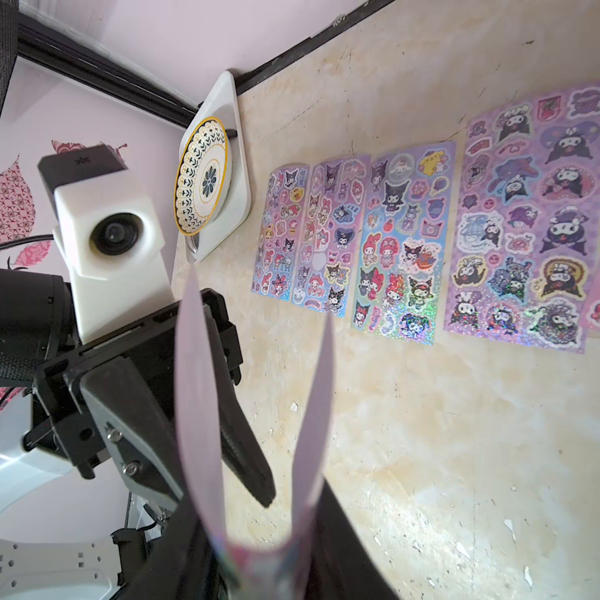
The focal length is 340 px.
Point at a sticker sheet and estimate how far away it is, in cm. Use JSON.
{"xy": [535, 148], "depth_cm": 24.3}
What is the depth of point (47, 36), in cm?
61.8
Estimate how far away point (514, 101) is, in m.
0.258
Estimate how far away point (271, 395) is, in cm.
45.3
